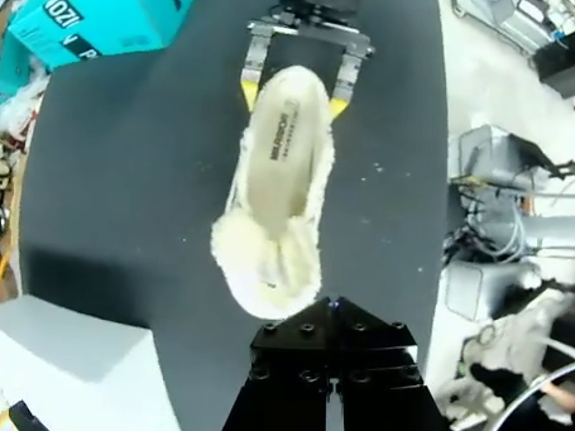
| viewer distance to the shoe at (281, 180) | 11.3 inches |
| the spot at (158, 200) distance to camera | 11.5 inches |
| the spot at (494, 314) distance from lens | 30.1 inches |
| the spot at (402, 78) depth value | 12.5 inches |
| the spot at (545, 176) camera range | 30.6 inches |
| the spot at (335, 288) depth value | 12.1 inches |
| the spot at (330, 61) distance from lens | 12.1 inches |
